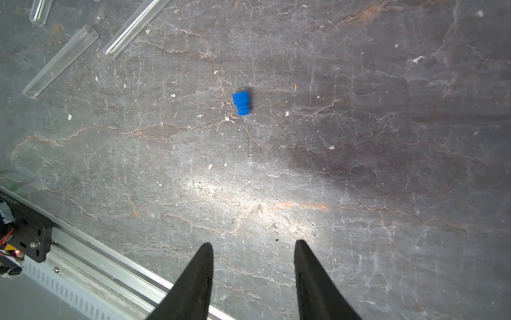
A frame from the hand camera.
I want to know how far the bare tube near <86, 36> is from the camera. Use cm. Format: JSON
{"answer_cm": 23.4}
What's the tool-frame vertical offset between the gripper's line and the bare tube near <86, 36>, in cm? Format: JSON Use signs: + is down.
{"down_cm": -11.3}
How much should the hand move in the plane at right angles to the fingers to point right at the blue stopper near <240, 97>, in cm? Format: JSON Positive means right and down.
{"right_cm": -1.2, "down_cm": -5.7}
Do we move right or left to line up with the bare tube near <86, 36>? Format: JSON
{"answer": "left"}
Camera distance of the blue stopper near <240, 97>, in cm? Format: JSON
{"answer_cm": 17.6}
